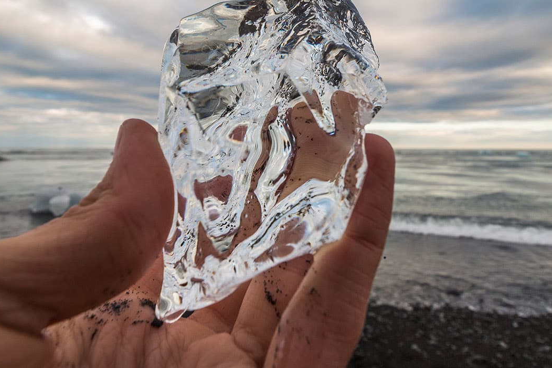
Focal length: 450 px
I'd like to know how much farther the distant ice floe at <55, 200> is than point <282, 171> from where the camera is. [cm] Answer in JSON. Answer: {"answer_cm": 324}
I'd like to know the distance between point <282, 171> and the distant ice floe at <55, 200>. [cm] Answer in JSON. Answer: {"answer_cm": 379}
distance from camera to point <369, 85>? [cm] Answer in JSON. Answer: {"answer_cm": 75}
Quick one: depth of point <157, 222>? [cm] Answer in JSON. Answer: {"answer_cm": 67}
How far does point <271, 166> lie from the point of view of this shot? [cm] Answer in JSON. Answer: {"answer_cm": 78}
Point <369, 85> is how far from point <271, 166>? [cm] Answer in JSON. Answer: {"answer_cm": 21}
